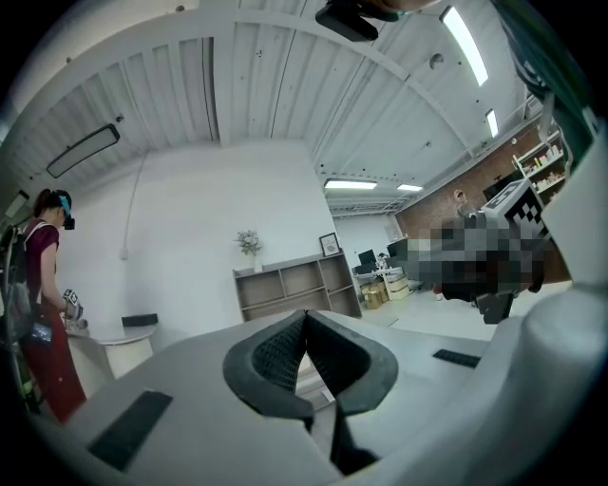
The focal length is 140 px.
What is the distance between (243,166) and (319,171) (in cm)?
145.1

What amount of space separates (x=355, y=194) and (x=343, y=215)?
75.8 centimetres

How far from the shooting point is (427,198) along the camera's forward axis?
388.8 centimetres

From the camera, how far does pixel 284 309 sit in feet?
3.151

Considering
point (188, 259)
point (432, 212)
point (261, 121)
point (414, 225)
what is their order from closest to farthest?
point (188, 259)
point (261, 121)
point (432, 212)
point (414, 225)

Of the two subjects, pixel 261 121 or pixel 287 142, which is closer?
pixel 261 121

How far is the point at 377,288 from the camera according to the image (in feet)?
9.714

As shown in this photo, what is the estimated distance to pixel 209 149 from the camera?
111.3 cm

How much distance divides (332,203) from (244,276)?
293.7cm

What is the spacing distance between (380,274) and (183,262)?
3.643 m

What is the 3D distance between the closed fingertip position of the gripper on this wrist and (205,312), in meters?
1.023

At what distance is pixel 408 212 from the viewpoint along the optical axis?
4653 millimetres

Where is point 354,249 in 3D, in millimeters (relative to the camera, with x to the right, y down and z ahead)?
(1418, 166, 3886)

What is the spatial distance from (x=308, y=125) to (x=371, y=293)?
3228mm

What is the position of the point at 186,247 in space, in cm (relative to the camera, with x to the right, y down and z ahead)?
(-83.1, 2.9, 85.2)

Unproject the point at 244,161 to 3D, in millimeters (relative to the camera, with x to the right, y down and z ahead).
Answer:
(-560, -769, 1191)

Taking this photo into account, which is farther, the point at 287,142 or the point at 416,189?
the point at 416,189

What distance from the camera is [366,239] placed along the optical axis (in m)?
4.130

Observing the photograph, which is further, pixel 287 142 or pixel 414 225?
pixel 414 225

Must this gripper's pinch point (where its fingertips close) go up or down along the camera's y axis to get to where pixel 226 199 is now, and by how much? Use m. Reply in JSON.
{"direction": "up", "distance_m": 0.402}

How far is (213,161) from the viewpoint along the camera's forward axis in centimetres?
109.1

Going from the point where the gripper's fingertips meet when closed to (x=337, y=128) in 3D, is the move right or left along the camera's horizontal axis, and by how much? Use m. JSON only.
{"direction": "right", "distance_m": 0.414}

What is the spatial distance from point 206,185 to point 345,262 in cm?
129.8

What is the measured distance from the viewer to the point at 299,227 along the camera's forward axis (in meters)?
1.176

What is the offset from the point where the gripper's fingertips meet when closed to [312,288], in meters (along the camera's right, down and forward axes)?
(0.052, 0.289, 0.954)

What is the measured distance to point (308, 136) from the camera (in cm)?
154.5

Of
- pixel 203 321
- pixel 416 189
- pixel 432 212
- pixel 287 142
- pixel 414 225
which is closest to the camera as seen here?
pixel 203 321
